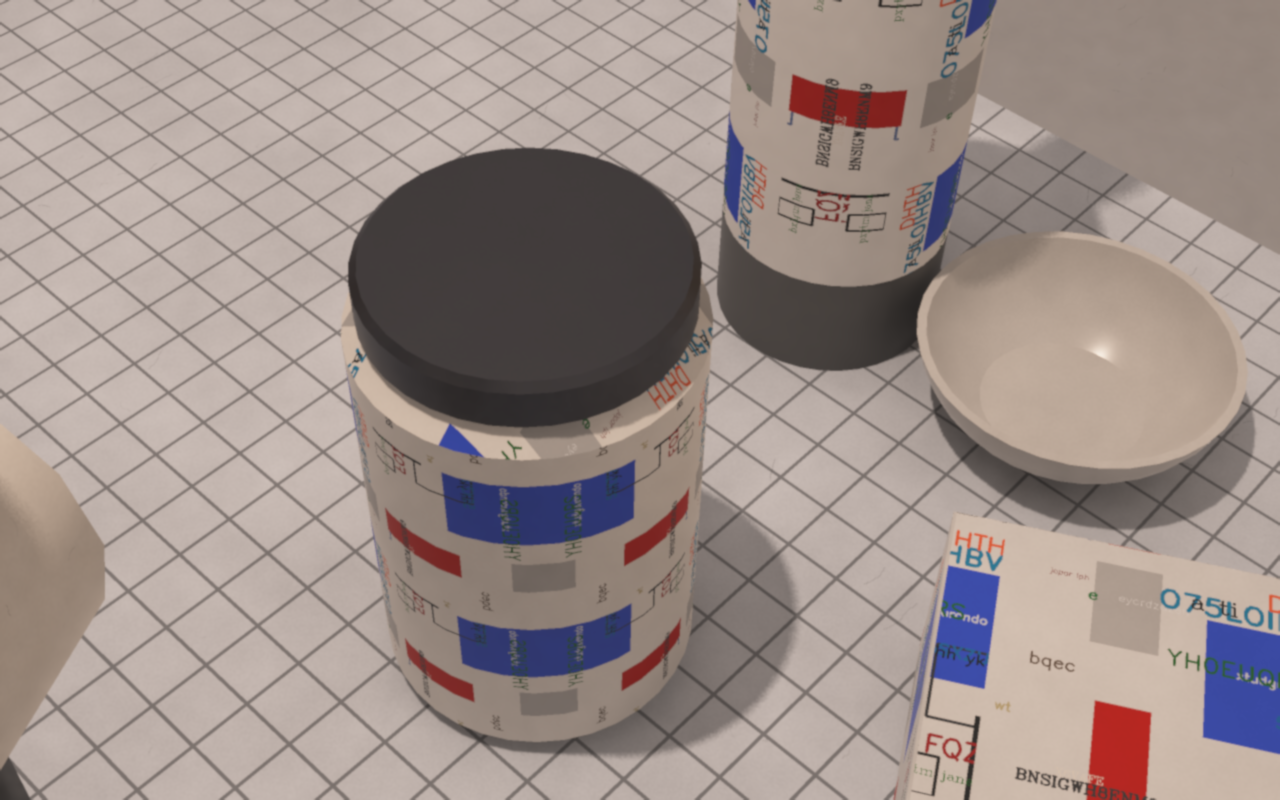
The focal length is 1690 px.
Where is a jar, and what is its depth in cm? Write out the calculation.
Location: (531, 435)
Edges: (363, 472), (705, 416)
Span in pixels = √((705 - 363)² + (472 - 416)²) = 347 px
Real span ≈ 8.5 cm
Depth = focal length · real span / span in pixels = 1690 · 8.5 / 347 = 41.4 cm
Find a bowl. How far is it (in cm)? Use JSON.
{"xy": [1080, 356], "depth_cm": 57.3}
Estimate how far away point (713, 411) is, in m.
0.559
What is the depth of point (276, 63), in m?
0.678
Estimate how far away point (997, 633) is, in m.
0.424
